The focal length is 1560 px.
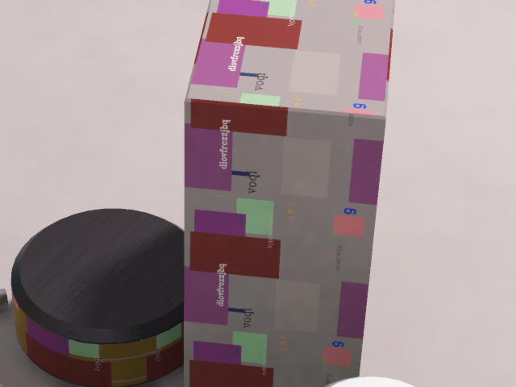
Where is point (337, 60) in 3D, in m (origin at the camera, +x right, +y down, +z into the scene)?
(0.025, -0.043, 0.498)

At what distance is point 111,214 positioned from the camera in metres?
0.693

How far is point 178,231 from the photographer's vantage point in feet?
2.250

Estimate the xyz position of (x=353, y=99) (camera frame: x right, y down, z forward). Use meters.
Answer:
(0.030, -0.029, 0.481)

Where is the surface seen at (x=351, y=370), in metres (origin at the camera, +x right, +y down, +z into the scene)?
(0.033, 0.062, 0.545)

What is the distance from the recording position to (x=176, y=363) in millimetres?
662

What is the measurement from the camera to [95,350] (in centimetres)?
64.0

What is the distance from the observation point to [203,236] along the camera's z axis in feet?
1.684

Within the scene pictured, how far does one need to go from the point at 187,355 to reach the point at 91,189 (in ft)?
0.745

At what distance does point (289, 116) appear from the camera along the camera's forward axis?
0.478 meters

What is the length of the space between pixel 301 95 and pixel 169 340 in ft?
0.648

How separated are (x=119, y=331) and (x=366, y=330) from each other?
0.118m

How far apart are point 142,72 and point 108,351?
23.8cm

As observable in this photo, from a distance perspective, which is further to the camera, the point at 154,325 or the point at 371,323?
the point at 371,323

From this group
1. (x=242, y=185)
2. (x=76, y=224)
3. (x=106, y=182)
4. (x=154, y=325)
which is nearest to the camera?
(x=242, y=185)

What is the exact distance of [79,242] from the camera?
678 millimetres

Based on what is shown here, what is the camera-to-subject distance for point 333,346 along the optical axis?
0.539 metres

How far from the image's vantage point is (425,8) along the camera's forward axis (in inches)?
35.35

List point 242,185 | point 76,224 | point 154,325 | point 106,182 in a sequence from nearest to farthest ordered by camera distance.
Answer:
1. point 242,185
2. point 154,325
3. point 76,224
4. point 106,182

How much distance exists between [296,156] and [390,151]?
31.0 cm

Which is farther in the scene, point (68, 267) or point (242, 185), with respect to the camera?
point (68, 267)

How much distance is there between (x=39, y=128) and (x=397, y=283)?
20.8cm

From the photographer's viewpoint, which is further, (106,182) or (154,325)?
(106,182)
